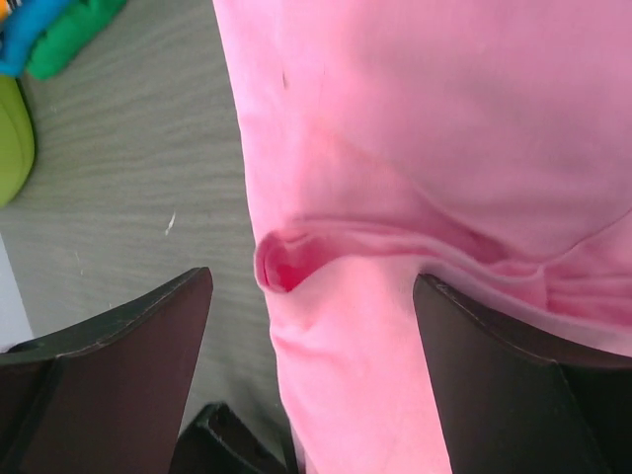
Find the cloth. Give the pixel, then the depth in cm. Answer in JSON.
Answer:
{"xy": [415, 129], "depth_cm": 13.5}

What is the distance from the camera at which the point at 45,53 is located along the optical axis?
267 mm

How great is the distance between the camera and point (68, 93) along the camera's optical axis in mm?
319

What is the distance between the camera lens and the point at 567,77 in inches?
4.17

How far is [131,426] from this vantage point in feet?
0.29

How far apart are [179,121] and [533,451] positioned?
9.59 inches

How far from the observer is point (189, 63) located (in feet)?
0.74

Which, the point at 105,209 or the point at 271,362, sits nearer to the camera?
the point at 271,362

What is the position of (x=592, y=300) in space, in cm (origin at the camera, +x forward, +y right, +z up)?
(11.8, 8.4, -2.0)

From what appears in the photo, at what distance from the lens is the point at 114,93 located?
0.28m

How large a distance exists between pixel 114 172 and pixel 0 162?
0.14 meters

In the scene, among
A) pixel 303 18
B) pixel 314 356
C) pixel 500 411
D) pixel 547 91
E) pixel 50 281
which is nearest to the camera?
pixel 500 411

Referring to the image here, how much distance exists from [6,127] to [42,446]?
39.3cm

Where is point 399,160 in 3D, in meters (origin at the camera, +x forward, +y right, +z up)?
(0.143, 0.030, 0.028)

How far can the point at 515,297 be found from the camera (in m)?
0.13

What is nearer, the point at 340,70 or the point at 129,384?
the point at 129,384

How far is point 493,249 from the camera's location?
13.1 centimetres

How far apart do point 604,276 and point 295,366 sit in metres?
0.15
